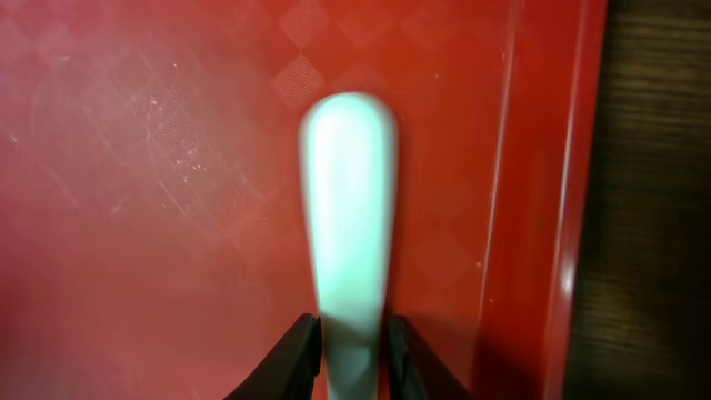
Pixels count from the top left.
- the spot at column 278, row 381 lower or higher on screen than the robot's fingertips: lower
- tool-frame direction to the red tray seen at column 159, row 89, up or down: up
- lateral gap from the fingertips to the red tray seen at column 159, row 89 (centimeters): left: 6
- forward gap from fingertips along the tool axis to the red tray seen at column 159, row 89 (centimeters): 4
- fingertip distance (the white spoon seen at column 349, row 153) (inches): 2
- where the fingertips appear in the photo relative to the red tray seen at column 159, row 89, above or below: below
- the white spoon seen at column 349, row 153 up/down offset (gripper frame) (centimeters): up: 4
